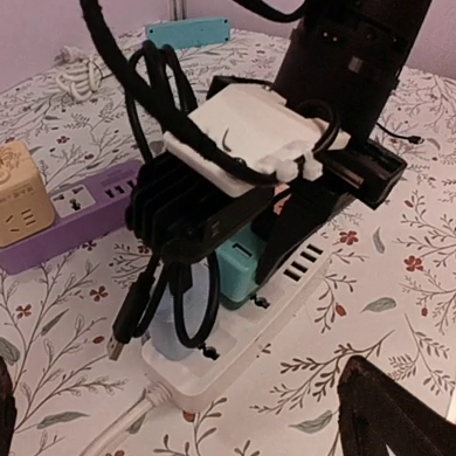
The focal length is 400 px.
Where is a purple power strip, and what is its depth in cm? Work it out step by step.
Position in the image: (90, 208)
Opposite edges: (60, 190), (83, 243)
Size in pixels = √((83 - 60)² + (243 - 190)²) = 58 px
Actual size ≈ 5.3 cm
Depth = focal length × actual size / size in pixels = 400 × 5.3 / 58 = 36.6 cm
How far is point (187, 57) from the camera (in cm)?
67.8
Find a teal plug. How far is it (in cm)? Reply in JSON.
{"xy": [239, 255], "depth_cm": 22.1}
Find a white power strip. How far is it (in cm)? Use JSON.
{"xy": [197, 380], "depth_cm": 20.5}
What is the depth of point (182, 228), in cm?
12.5
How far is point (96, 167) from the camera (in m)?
0.43
